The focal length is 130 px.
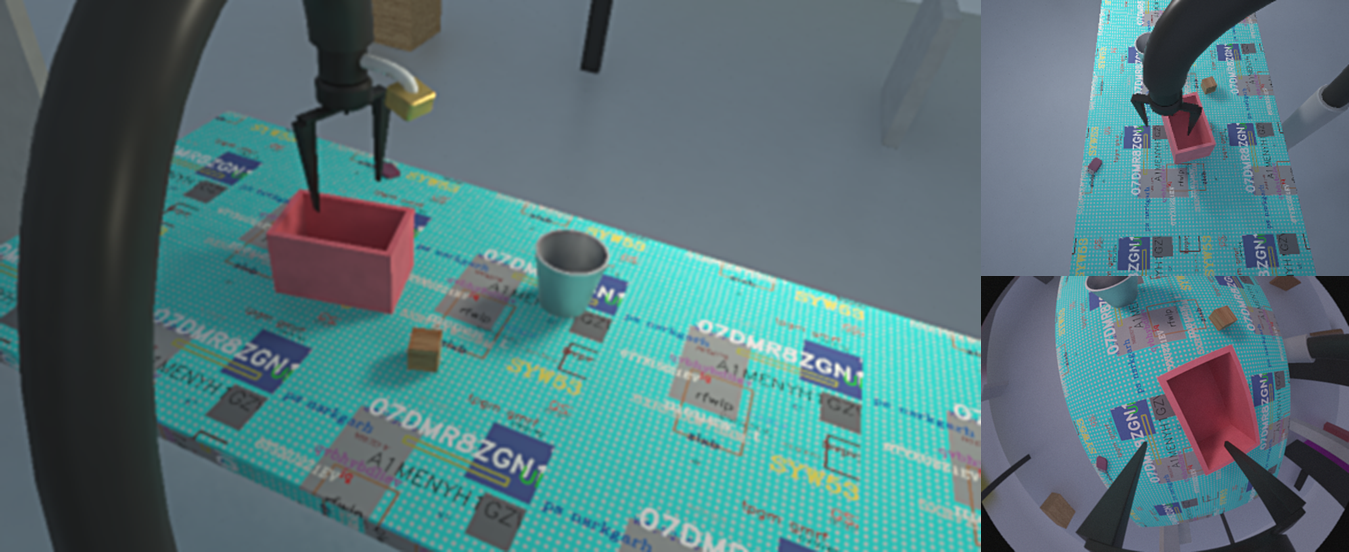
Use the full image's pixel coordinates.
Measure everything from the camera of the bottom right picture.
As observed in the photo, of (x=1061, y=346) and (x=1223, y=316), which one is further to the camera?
(x=1061, y=346)

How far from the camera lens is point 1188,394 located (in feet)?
0.686

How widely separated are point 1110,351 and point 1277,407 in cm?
37.8

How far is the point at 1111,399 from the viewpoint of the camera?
21.3 centimetres

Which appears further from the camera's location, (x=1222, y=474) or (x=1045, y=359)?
(x=1045, y=359)

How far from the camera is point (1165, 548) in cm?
51.2

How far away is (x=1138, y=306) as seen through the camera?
16.9cm

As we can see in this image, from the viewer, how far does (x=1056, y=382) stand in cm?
86.8

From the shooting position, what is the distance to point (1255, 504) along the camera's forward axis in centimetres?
137.6

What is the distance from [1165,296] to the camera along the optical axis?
164 mm

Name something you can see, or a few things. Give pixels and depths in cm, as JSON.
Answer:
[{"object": "cup", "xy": [1115, 293], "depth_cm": 11.4}, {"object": "plug", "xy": [1102, 464], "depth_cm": 23.9}, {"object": "bin", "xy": [1213, 406], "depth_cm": 21.5}, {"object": "cube", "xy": [1222, 317], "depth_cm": 14.8}]

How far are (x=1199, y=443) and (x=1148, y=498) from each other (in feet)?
0.671

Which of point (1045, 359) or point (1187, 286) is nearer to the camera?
point (1187, 286)

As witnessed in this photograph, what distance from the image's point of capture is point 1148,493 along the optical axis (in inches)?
10.67

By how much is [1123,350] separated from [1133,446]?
0.587 feet

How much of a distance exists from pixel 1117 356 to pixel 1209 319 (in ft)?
0.591

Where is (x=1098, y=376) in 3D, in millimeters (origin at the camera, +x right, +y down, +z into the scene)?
(-120, -67, 202)

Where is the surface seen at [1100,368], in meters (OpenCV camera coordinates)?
(-0.117, -0.083, 0.198)
